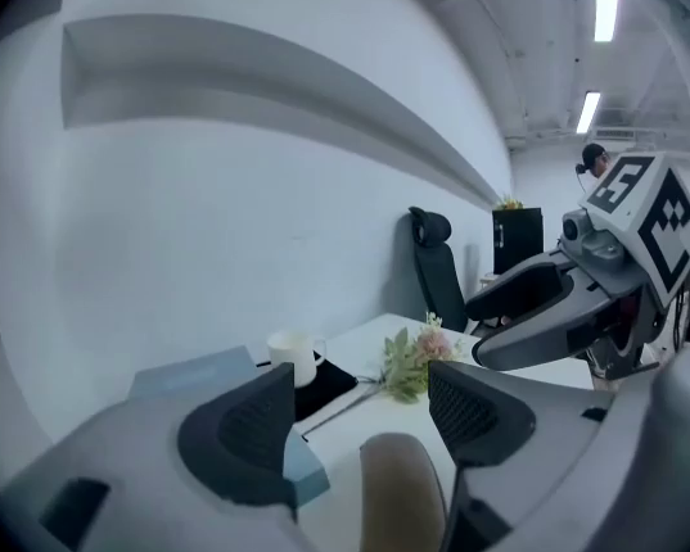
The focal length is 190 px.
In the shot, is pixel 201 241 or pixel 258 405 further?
pixel 201 241

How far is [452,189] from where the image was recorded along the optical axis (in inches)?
47.22

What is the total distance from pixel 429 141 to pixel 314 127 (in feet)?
1.977

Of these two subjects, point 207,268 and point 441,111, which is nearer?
point 207,268

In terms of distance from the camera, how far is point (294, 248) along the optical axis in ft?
1.704

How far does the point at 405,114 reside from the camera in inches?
22.46

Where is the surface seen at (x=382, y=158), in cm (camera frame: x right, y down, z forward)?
(14.7, -48.4, 71.0)

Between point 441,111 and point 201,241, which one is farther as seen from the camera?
point 441,111

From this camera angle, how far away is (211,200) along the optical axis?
377 millimetres

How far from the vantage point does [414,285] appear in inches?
35.93

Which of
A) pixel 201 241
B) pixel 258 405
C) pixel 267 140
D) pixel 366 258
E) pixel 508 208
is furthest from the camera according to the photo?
pixel 508 208

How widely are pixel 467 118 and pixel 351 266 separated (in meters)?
1.462

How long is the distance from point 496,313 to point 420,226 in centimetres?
77.0

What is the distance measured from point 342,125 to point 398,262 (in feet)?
1.923

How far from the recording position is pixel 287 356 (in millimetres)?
335

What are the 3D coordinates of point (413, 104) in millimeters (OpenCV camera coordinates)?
(242, -643, 549)

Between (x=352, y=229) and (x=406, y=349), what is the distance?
0.432 m

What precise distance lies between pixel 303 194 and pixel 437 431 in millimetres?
603

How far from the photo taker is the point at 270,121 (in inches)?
16.77

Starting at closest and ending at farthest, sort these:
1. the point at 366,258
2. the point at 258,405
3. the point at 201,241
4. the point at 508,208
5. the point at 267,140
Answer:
the point at 258,405, the point at 201,241, the point at 267,140, the point at 366,258, the point at 508,208

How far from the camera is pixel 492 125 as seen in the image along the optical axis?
1.831 metres

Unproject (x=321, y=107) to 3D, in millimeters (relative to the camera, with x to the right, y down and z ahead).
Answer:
(-86, -548, 509)

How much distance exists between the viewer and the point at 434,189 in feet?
3.325
